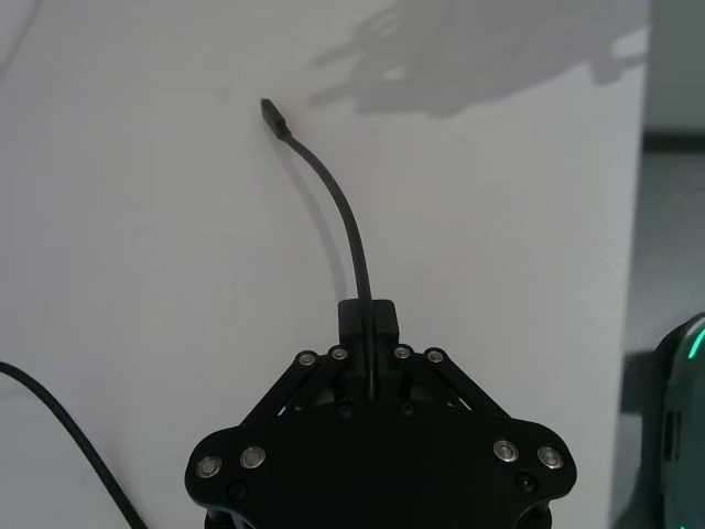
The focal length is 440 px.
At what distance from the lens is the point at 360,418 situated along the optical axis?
113 millimetres

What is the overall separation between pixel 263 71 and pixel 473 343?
20.8 centimetres

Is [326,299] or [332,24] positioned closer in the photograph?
[326,299]

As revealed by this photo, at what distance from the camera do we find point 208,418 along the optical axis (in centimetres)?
19.6

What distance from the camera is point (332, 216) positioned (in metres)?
0.22

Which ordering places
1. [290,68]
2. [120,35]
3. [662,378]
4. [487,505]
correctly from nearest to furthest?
[487,505]
[290,68]
[120,35]
[662,378]

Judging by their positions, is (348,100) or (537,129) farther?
(348,100)

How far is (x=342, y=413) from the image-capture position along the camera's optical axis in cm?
11.4

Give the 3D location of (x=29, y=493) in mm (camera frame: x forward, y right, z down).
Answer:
(202, -151, 106)

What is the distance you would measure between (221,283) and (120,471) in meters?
0.10

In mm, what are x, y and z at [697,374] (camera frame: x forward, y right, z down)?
(731, 590, 184)

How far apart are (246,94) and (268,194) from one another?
78 mm

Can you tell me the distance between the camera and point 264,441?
0.11 m

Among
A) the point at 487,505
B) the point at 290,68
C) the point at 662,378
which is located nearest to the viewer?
the point at 487,505

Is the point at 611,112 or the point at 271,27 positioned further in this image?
the point at 271,27

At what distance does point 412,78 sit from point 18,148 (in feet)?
1.01

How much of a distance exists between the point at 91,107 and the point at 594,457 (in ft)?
1.22

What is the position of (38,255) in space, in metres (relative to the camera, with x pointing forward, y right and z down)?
(0.273, -0.199, -0.007)

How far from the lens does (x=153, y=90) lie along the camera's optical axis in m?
0.30

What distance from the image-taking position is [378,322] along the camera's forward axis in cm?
16.3

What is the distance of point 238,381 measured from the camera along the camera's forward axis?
199 mm

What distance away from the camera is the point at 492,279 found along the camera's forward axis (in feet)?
0.61

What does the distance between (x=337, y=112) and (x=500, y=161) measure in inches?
3.69
